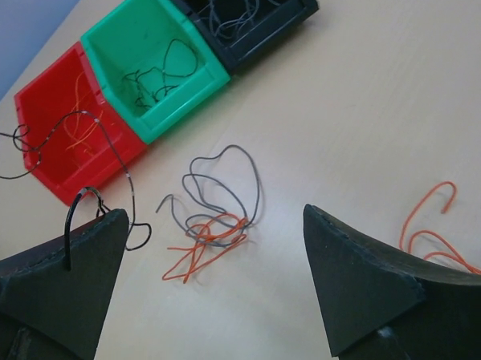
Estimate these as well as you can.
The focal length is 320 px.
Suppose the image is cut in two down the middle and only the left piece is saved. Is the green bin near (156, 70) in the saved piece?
yes
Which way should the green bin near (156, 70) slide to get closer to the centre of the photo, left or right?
right
